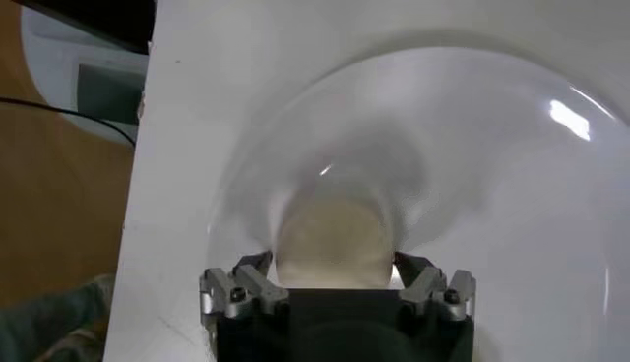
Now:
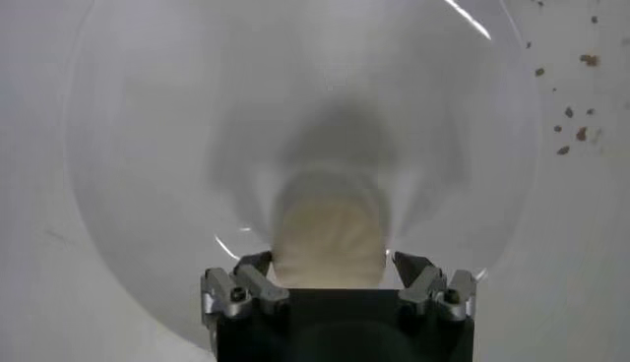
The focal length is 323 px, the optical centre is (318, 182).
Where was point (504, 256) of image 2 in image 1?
out of view
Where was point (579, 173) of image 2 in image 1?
out of view
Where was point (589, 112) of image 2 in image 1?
out of view
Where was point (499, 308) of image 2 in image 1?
out of view
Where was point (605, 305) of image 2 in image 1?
out of view
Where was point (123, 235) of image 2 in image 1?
hidden
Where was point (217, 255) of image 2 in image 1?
out of view
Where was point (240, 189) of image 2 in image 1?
hidden
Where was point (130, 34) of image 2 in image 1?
[280, 158]
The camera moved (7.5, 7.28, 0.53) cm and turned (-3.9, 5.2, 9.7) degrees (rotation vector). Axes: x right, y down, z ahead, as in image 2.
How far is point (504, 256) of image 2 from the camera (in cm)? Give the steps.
Same point in image 1: out of view, so can't triangulate
Depth ~ 26.0 cm
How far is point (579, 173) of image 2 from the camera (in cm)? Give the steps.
Same point in image 1: out of view, so can't triangulate
Depth ~ 25.6 cm
